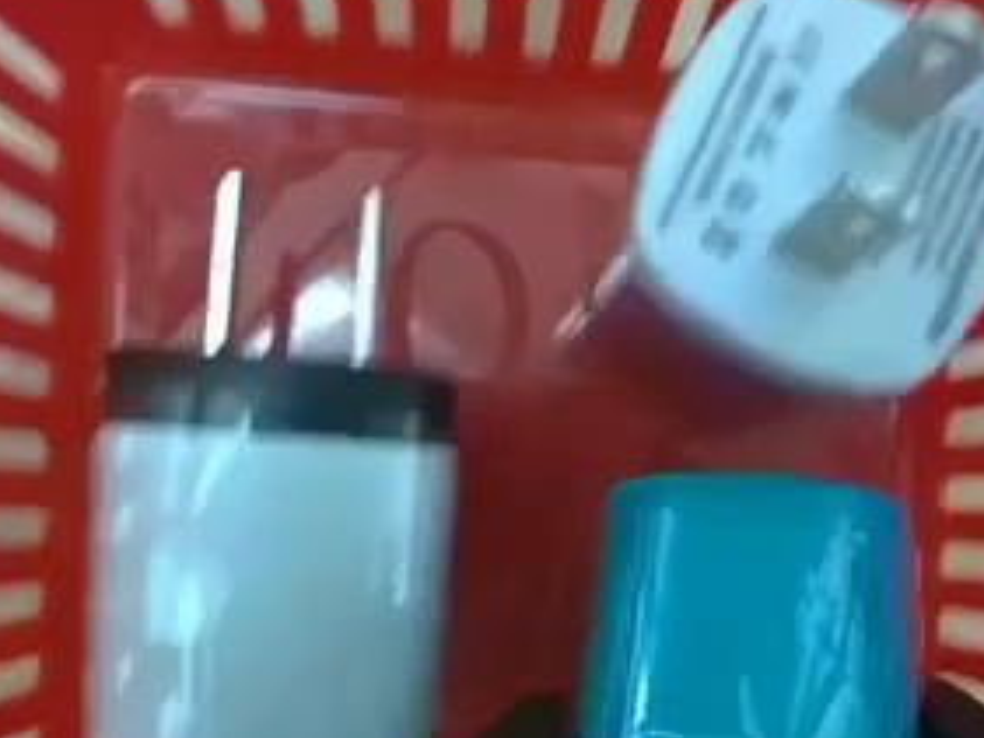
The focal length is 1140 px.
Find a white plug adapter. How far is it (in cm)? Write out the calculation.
Location: (831, 190)
Opposite edges: (760, 372), (906, 8)
Apparent size = √((906 − 760)² + (372 − 8)²) = 392 px
Real size ≈ 3.1 cm
Distance from the camera = focal length × real size ÷ apparent size = 1140 × 3.1 ÷ 392 = 9.0 cm
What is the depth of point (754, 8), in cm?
8.6
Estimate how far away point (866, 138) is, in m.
0.088
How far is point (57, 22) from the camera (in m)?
0.107
